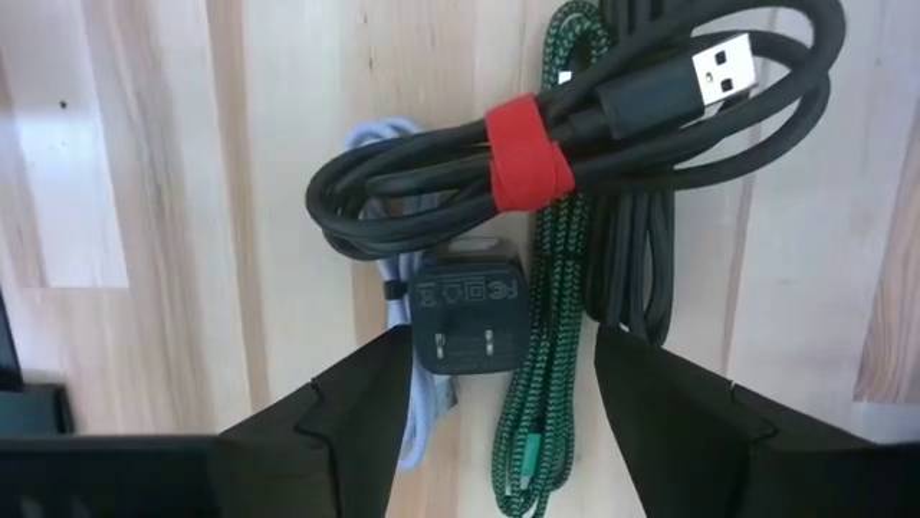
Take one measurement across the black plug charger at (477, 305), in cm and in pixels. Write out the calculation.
True size ≈ 3.1 cm
Edges: (411, 313), (528, 299)
Size in the image = sqrt((528 - 411)^2 + (313 - 299)^2) = 118 px
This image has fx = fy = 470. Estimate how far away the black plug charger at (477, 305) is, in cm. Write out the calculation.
Distance = focal length * true size / size in the image = 470 * 3.1 / 118 = 12.3 cm
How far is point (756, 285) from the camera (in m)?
0.156
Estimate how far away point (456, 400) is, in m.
0.174
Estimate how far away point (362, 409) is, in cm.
6.9
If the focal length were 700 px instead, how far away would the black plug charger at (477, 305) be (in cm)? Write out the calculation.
Distance = focal length * true size / size in the image = 700 * 3.1 / 118 = 18.4 cm
